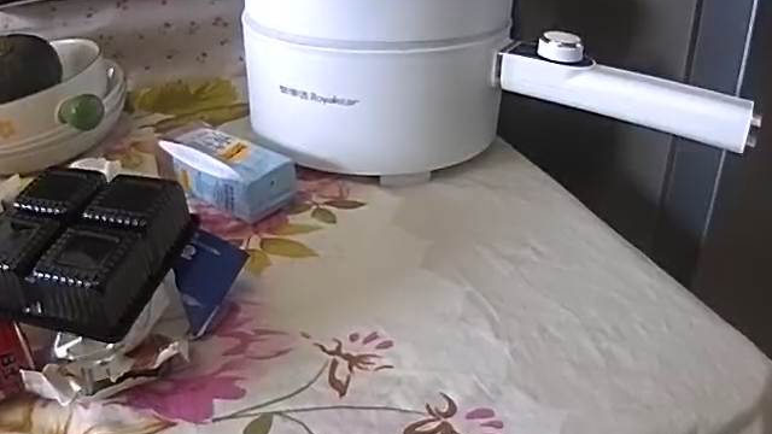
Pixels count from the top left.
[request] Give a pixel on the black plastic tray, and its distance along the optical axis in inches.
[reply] <77, 253>, 13.7 in
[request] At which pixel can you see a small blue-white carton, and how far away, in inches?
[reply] <228, 169>, 20.1 in
